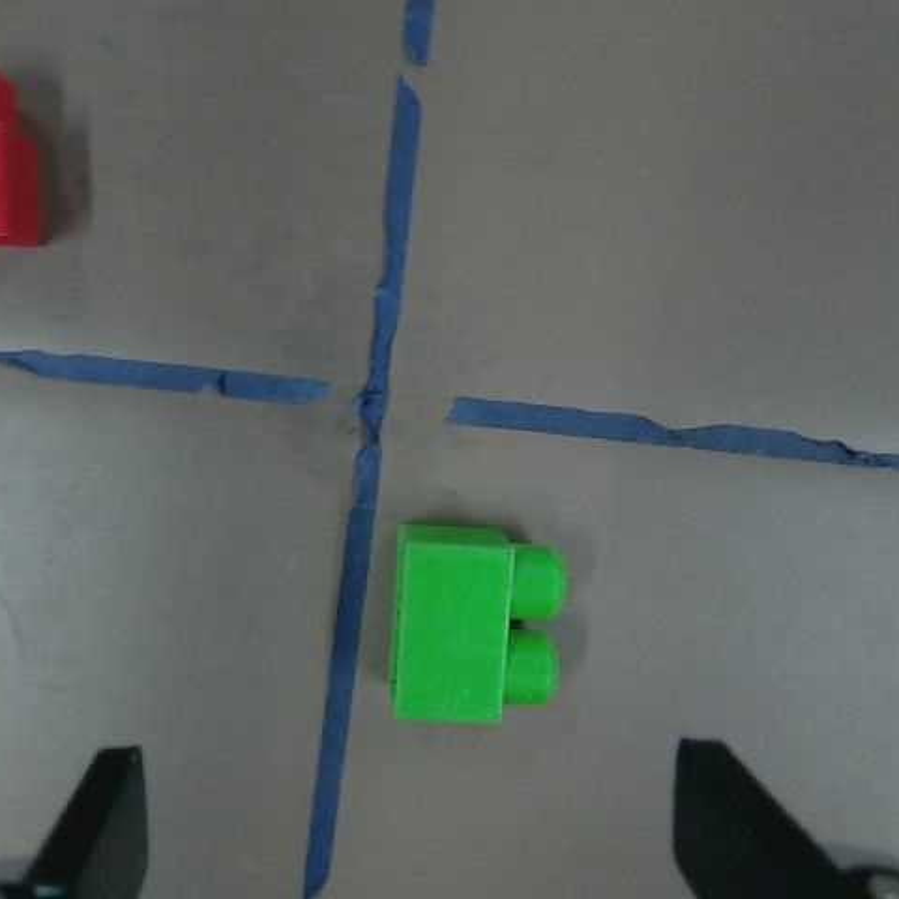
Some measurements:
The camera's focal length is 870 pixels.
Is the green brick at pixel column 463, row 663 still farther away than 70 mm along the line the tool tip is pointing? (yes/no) Yes.
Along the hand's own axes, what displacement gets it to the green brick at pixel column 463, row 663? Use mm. Measured from the fingertips in gripper coordinates, the green brick at pixel column 463, row 663 lies 29 mm right, 30 mm down and 135 mm forward.
